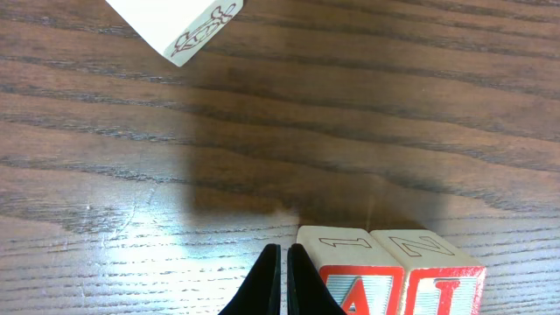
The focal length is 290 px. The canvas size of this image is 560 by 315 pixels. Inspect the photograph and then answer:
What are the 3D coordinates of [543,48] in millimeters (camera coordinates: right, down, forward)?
(110, -46, 118)

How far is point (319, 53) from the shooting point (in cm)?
10.4

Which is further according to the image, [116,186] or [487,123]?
[487,123]

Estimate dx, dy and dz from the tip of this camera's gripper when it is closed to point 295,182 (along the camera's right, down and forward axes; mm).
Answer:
(6, -24, 16)

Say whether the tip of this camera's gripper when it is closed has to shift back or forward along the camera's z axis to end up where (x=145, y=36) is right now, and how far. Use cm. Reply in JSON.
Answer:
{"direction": "back", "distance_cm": 2.8}

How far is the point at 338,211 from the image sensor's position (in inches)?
4.58

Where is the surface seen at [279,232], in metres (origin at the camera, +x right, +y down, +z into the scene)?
(-0.001, 0.030, 0.114)

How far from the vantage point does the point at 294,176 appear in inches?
4.35

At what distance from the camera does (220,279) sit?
11.3 centimetres

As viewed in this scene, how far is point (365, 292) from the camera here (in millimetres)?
90

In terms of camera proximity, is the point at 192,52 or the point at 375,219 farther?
the point at 375,219

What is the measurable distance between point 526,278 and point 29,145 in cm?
22.0

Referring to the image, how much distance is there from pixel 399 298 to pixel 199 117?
0.300ft

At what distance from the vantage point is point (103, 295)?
0.107 meters

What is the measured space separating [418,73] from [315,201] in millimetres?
65

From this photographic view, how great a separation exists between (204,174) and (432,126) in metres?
0.093

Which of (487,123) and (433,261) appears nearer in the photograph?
(433,261)

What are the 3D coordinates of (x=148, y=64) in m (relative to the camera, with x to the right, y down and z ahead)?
(-0.045, -0.031, 0.095)

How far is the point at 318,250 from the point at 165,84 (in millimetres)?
77

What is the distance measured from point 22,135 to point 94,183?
26 mm

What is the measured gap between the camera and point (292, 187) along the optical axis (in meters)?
0.111

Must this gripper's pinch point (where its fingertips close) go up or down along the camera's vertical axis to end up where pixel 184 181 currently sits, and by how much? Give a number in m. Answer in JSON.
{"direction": "up", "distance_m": 0.025}

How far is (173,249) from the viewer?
0.354 feet

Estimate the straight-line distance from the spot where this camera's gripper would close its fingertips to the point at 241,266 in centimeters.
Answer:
2.6

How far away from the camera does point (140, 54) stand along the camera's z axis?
0.094 m
